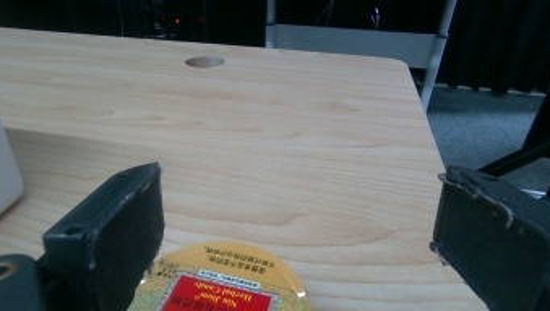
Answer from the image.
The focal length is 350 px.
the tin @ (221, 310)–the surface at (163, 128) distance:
0.196 meters.
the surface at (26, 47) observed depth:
0.471 meters.
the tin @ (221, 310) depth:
0.122 meters.
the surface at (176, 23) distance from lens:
2.026 meters.
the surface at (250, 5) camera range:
2.037 meters.
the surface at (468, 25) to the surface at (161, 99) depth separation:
1.675 meters.
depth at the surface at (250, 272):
0.136 meters.
